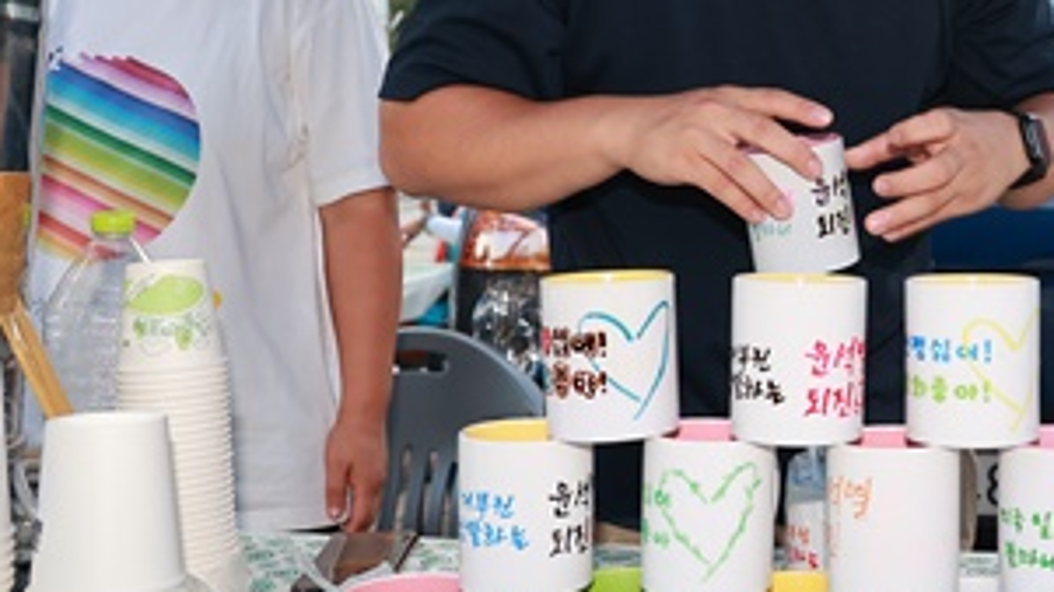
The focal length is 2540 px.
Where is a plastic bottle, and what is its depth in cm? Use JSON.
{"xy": [92, 313], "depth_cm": 153.9}
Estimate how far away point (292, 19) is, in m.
2.126
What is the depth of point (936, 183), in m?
1.493
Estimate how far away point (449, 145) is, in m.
1.544
